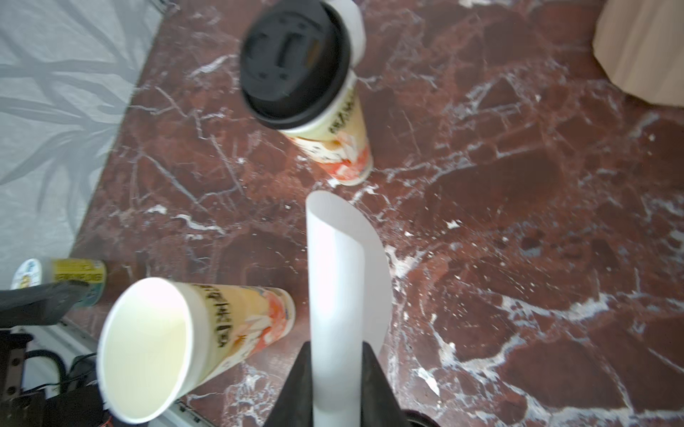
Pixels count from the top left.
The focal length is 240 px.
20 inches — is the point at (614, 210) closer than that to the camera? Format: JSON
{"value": true}

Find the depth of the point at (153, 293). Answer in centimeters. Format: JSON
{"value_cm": 18.8}

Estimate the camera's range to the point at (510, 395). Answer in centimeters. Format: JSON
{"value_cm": 22.9}

